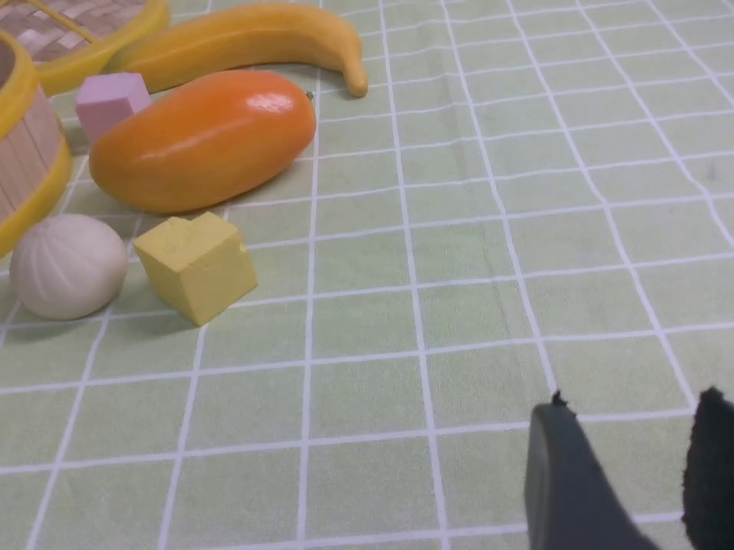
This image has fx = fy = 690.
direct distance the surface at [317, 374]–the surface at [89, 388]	97mm
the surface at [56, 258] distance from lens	302mm
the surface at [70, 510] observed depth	249mm
